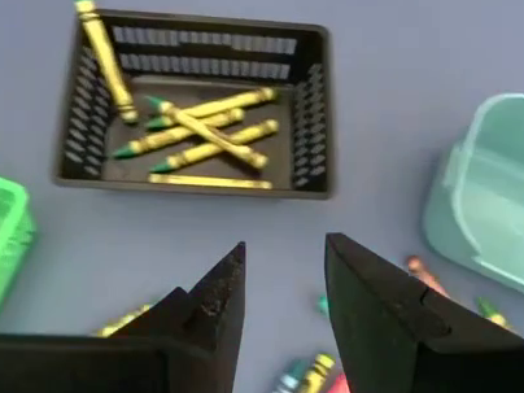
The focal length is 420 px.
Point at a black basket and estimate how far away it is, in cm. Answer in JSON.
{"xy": [196, 60], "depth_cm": 28.2}
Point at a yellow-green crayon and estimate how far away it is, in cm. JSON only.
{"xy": [201, 152], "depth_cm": 27.7}
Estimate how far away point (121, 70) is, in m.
0.29
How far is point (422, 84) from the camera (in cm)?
31.4
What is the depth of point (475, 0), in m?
0.34
